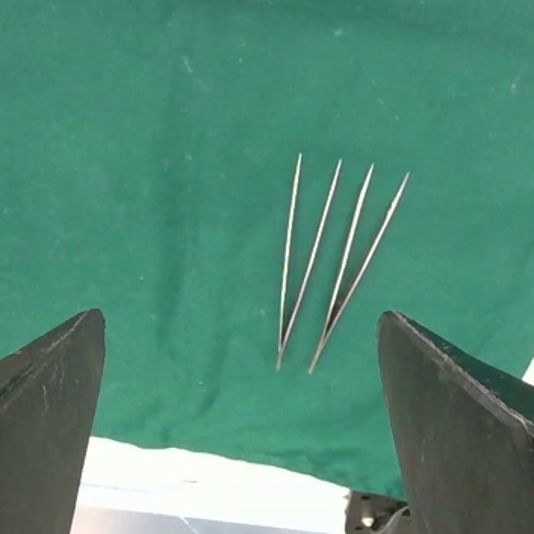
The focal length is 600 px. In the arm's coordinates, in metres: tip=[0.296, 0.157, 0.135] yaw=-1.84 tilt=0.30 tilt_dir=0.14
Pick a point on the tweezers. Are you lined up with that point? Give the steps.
Tweezers: pixel (347, 254)
Going straight down, the gripper lands at: (278, 126)
Offset right in the image: about 0.035 m
Offset up in the image: about -0.064 m
Image right, in the arm's axes = (cos(yaw), sin(yaw)) = (cos(-1.84), sin(-1.84)) = (-0.266, -0.964)
Image up, in the arm's axes = (-sin(yaw), cos(yaw)) = (0.964, -0.266)
Move = offset right * image right + offset up * image up = 0.035 * (-0.266, -0.964) + (-0.064) * (0.964, -0.266) = (-0.071, -0.017) m
Target = tip + move = (0.296, 0.157) + (-0.071, -0.017) = (0.225, 0.140) m
Length of the move = sqrt((-0.071)^2 + (-0.017)^2) = 0.073 m
Lined up (within 0.02 m)? 0.073 >= 0.02, so no
